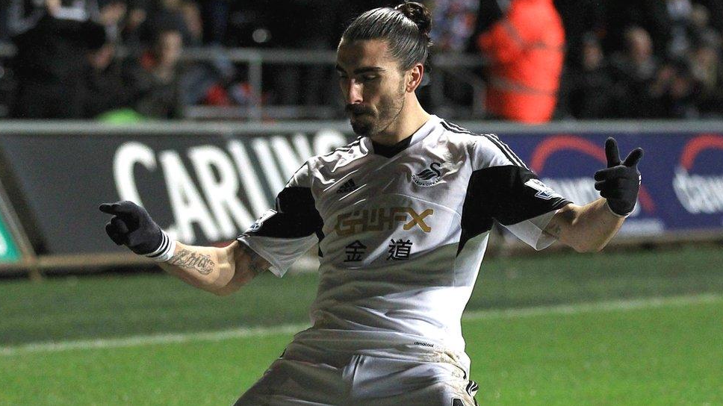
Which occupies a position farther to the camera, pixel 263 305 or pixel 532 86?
pixel 532 86

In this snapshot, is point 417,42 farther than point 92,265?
No

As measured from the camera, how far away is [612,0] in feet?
64.5

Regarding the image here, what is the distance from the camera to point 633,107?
1825cm

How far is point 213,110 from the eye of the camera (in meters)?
15.8

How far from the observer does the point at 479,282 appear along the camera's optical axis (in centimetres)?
1249

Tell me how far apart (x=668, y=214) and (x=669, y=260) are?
1.01 metres

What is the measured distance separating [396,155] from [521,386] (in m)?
3.21

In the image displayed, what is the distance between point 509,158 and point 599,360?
424 centimetres

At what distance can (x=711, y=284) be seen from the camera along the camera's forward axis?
12.6m

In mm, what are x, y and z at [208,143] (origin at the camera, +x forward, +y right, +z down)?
(12874, -1521, -591)

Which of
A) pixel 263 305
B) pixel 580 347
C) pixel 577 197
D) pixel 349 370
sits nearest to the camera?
pixel 349 370

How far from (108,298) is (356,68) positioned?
7121 mm

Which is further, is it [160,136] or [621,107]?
[621,107]

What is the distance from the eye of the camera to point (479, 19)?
1585cm

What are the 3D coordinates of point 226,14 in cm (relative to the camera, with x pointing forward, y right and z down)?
(1698, -177, -248)

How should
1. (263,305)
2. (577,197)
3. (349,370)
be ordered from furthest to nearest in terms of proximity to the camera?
1. (577,197)
2. (263,305)
3. (349,370)

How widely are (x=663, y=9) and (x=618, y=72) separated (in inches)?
69.7

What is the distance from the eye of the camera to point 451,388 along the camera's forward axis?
4313 millimetres

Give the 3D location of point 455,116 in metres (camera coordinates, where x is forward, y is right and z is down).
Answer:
(16.86, 1.23, -1.12)

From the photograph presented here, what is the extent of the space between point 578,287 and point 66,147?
5.02 m

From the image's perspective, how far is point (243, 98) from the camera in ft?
53.8

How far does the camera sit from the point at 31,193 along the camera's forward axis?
1195 cm
